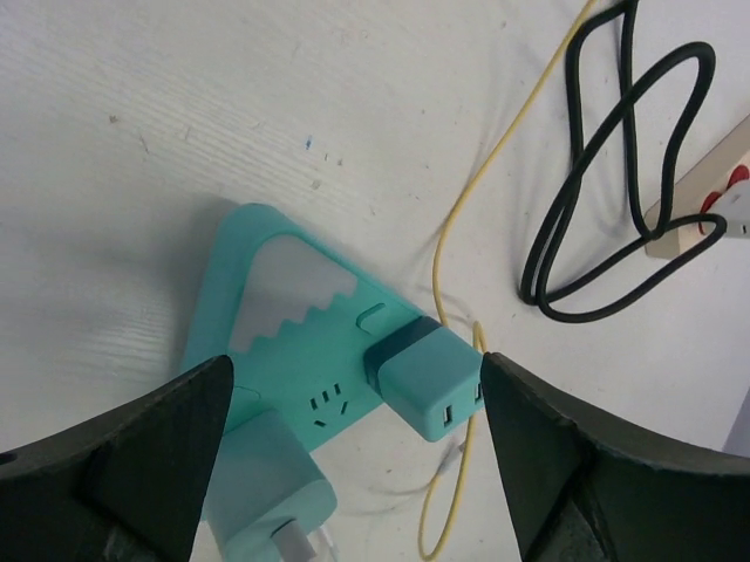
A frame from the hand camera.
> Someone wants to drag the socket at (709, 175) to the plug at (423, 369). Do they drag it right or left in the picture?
left
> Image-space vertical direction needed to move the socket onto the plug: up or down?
down
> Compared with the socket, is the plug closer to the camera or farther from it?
closer
